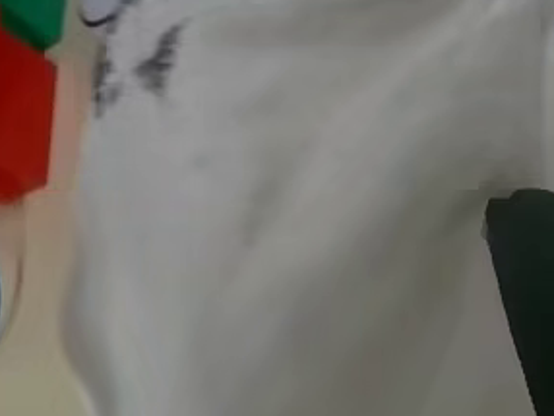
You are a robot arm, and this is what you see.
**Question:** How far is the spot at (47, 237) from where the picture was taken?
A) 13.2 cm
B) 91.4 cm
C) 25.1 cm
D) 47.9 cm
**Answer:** D

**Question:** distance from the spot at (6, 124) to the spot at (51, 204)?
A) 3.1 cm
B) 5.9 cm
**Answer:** B

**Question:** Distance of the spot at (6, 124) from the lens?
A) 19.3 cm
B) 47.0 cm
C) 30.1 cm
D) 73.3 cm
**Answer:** B

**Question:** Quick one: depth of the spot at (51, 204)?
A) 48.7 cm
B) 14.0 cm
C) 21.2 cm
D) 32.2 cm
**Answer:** A

